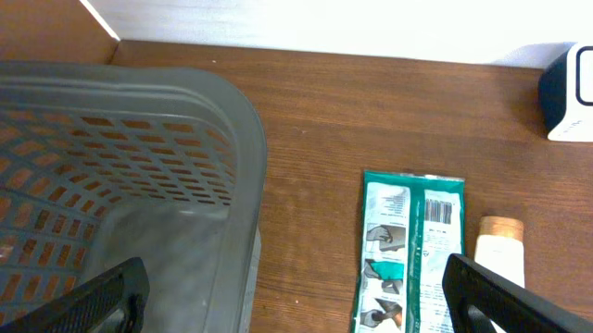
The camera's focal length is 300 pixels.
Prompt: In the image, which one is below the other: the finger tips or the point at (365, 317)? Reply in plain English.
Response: The point at (365, 317) appears below the finger tips in the image.

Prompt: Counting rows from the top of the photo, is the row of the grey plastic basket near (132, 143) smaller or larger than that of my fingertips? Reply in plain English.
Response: The row number is smaller for the grey plastic basket near (132, 143).

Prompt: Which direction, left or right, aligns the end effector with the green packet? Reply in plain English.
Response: Aligning the TCP with the green packet requires a shift to the right.

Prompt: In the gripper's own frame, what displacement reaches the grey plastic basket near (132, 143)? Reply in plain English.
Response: In the end effector's own frame, reaching the grey plastic basket near (132, 143) takes a move of 5.8 inches to the left, 1.1 inches down and 7.0 inches forward.

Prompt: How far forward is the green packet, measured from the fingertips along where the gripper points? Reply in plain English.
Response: The gripper's remaining advance to be level with the green packet is 11.3 inches.

